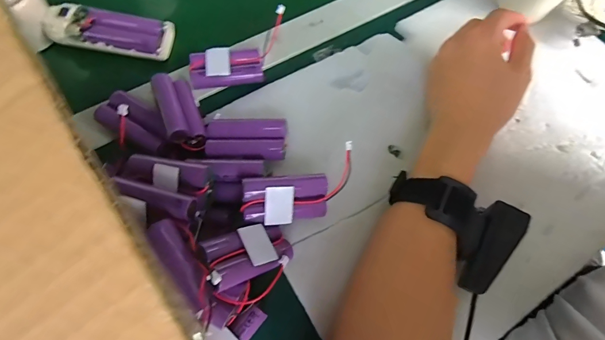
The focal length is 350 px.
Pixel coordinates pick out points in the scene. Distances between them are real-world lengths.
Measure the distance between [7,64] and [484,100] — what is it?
29.0cm

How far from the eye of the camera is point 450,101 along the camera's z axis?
0.282 m

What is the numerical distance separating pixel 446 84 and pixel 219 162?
19.3 centimetres

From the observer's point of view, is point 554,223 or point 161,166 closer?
point 161,166

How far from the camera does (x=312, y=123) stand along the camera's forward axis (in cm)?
31.2

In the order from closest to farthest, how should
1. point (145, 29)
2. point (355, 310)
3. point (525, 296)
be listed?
point (355, 310) → point (525, 296) → point (145, 29)

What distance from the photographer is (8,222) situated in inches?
3.93

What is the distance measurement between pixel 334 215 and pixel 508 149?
0.178 meters

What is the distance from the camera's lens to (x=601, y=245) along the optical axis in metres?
0.292

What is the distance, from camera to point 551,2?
0.349 meters

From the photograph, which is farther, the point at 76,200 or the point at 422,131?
the point at 422,131

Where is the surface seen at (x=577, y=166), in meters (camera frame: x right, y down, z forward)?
(0.251, -0.003, 0.315)

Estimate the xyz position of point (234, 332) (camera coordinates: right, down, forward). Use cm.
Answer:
(-4.8, 11.5, 24.4)

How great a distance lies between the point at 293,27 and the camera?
0.362m

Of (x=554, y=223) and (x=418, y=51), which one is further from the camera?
(x=418, y=51)

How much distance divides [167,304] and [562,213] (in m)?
0.335

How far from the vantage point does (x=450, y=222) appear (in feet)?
0.770

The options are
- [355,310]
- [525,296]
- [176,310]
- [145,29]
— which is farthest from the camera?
[145,29]

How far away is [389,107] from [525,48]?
0.117 meters

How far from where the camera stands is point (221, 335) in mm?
239

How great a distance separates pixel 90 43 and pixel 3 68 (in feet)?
0.823

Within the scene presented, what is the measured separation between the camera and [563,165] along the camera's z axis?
31.6cm

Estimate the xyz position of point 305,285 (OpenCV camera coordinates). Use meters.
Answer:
(0.002, 0.088, 0.263)
